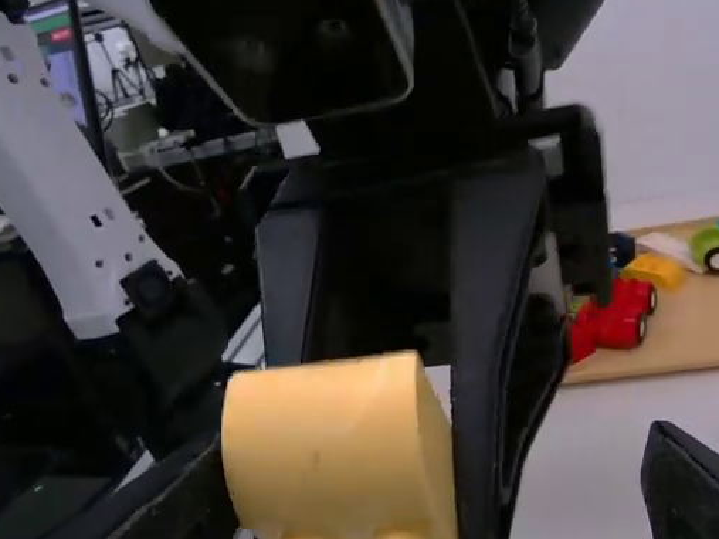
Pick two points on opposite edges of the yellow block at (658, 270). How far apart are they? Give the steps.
True size ≈ 5.7 cm
Edges: (628, 263), (683, 277)
Size in the image = √((683 − 628)² + (277 − 263)²) = 57 px
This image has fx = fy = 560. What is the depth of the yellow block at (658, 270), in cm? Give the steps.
Depth = focal length × true size ÷ size in the image = 560 × 5.7 ÷ 57 = 56.0 cm
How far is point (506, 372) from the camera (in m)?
0.10
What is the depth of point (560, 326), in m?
0.14
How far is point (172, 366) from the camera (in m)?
0.38
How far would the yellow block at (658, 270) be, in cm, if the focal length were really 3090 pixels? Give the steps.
Depth = focal length × true size ÷ size in the image = 3090 × 5.7 ÷ 57 = 309.0 cm
